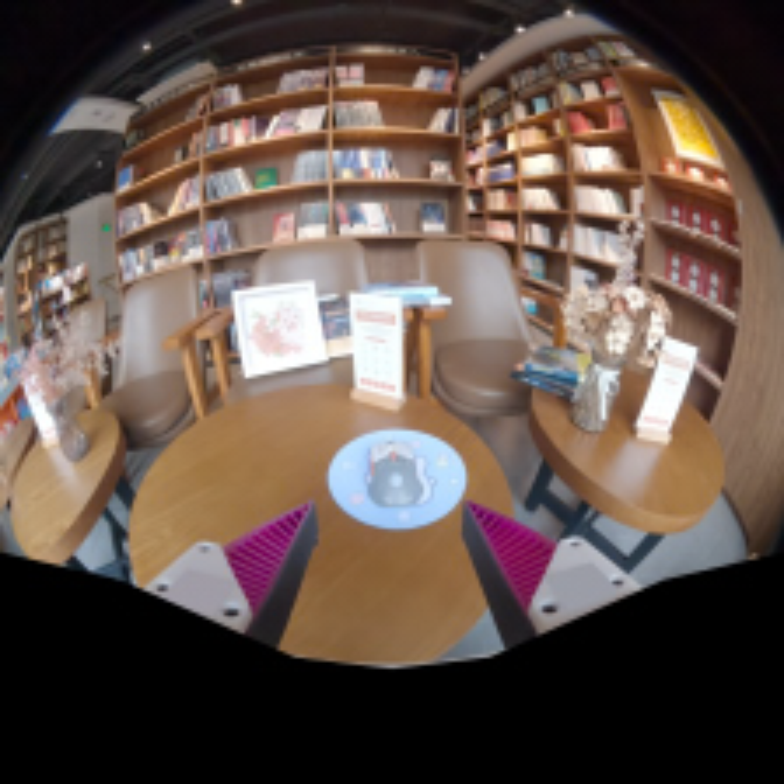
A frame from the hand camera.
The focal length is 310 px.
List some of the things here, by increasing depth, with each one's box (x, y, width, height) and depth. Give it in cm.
- round blue mat: [329, 430, 137, 98]; 38.3 cm
- glass vase: [570, 346, 56, 88]; 47.2 cm
- white sign stand: [350, 294, 56, 116]; 52.9 cm
- brown leather chair: [102, 266, 108, 186]; 83.5 cm
- white framed picture: [231, 280, 98, 98]; 93.1 cm
- book: [318, 294, 36, 63]; 103.9 cm
- brown leather chair: [196, 238, 172, 168]; 106.9 cm
- brown leather chair: [416, 238, 116, 178]; 121.2 cm
- book: [256, 168, 20, 21]; 157.7 cm
- book: [430, 158, 25, 24]; 165.2 cm
- book: [273, 214, 21, 28]; 179.8 cm
- book: [420, 203, 24, 28]; 184.0 cm

